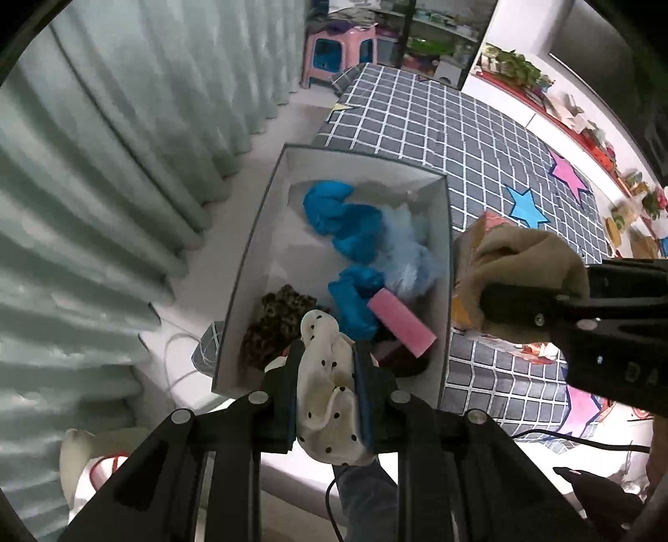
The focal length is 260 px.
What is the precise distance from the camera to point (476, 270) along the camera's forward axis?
105 mm

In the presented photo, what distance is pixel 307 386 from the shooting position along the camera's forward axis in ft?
0.276

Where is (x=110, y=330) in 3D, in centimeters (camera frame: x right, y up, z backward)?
(-69.3, -14.7, -59.2)

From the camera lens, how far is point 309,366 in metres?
0.087

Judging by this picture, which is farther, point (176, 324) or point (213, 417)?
point (176, 324)

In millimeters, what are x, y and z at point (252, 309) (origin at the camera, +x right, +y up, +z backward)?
(-82, -28, -273)

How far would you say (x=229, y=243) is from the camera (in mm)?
918

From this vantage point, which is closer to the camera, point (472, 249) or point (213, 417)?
point (213, 417)

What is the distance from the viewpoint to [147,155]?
490mm

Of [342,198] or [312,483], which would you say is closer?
[342,198]

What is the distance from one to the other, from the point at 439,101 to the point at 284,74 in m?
0.945

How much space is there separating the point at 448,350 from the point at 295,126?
1.266 m

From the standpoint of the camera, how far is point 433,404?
200 mm

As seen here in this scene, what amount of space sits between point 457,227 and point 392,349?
9.13 inches

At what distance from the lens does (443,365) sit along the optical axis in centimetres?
20.5

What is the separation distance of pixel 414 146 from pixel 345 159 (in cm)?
20.2

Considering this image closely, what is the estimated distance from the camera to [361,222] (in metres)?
0.314

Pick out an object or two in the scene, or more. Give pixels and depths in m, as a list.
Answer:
- dark leopard-print scrunchie [275,321]: 0.261 m
- open white rectangular box [254,254]: 0.249 m
- pink rectangular block [400,327]: 0.216 m
